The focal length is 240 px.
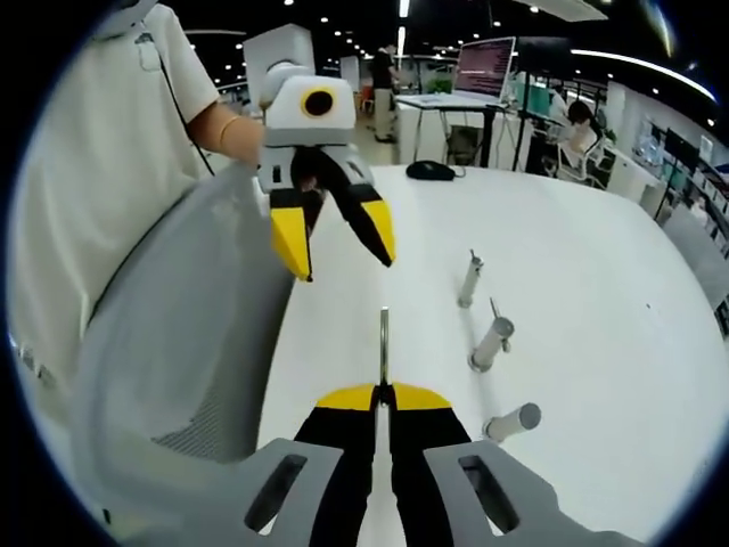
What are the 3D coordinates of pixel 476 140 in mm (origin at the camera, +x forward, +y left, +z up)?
(1935, -971, 1339)

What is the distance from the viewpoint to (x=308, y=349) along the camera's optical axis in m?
0.232

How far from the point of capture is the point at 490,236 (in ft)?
1.134

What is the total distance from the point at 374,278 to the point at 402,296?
45 millimetres

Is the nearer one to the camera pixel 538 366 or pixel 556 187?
pixel 538 366

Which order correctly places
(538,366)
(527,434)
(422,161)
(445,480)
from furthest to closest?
(422,161) → (538,366) → (527,434) → (445,480)

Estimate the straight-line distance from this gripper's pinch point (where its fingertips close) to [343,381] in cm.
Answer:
9.5

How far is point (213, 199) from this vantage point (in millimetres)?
230

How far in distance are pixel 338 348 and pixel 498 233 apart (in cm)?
29.8

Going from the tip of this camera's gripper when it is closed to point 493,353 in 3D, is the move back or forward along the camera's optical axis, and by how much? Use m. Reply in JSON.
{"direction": "forward", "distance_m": 0.056}

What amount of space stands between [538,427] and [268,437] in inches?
9.71

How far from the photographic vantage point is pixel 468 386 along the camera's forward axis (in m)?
0.195

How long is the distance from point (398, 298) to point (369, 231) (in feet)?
0.428

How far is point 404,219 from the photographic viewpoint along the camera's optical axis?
385mm

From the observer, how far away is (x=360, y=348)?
0.760ft

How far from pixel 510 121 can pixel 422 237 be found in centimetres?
193.4

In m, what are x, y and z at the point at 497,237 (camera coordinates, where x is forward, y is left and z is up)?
(0.343, -0.189, 0.064)

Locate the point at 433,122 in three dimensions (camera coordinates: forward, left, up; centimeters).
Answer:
(165.3, -46.5, 128.0)

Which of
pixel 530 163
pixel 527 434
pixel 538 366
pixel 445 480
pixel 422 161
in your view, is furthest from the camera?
pixel 530 163

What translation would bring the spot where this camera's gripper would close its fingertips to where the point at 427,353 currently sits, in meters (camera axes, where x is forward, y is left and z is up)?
(0.097, -0.045, -0.011)

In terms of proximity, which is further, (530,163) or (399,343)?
(530,163)

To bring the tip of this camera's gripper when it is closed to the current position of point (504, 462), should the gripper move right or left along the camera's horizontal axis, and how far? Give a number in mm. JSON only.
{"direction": "right", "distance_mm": 30}

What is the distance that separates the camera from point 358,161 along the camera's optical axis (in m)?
0.189

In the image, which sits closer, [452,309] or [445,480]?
[445,480]

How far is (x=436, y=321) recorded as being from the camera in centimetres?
24.8

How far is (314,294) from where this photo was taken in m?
0.282

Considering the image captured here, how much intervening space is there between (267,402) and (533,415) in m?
0.222
